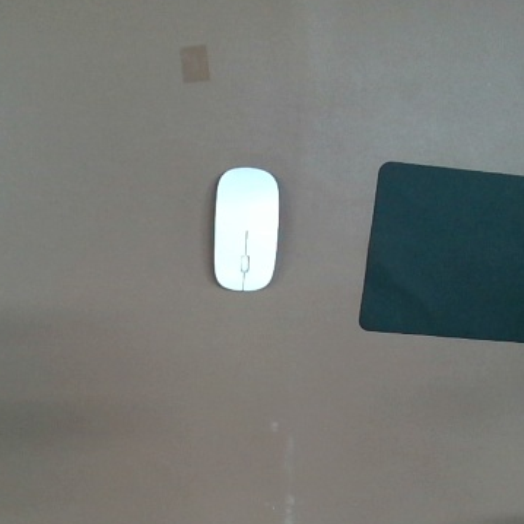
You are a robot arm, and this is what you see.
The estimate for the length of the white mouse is 11 centimetres.
